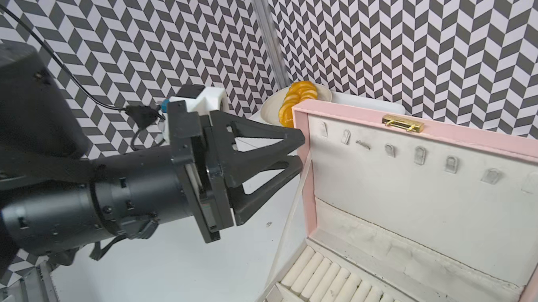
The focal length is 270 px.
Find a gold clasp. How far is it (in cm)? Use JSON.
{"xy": [411, 125], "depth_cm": 21.0}
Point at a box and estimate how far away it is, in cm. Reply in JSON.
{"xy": [435, 214], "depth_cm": 24.4}
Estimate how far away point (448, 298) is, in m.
0.28
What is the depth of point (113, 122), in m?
0.60
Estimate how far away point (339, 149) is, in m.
0.27
